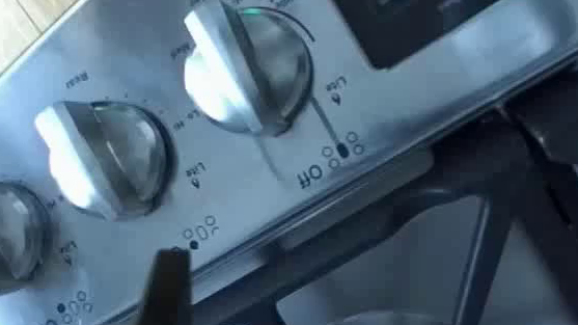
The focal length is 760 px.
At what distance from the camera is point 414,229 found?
1.132ft

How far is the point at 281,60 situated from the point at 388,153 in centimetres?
6.0

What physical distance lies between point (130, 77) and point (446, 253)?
0.16 metres

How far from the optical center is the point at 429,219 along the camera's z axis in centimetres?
34.3

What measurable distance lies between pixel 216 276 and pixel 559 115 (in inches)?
6.35

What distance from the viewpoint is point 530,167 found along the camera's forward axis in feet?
1.06

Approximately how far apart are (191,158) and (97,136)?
0.04 m

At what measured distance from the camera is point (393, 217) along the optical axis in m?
0.33

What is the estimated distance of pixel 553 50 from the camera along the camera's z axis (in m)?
0.32

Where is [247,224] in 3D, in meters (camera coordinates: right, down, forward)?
(-0.018, 0.028, 0.333)

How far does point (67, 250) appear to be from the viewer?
342 mm

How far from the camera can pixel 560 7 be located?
0.32 metres

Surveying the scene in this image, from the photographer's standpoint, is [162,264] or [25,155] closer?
[162,264]

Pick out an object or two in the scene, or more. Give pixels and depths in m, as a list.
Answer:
- grates (498, 156): 0.323 m

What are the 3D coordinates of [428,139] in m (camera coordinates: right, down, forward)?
(0.059, -0.009, 0.330)

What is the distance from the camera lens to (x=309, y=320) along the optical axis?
14.09 inches

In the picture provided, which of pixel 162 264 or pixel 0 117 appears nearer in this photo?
pixel 162 264
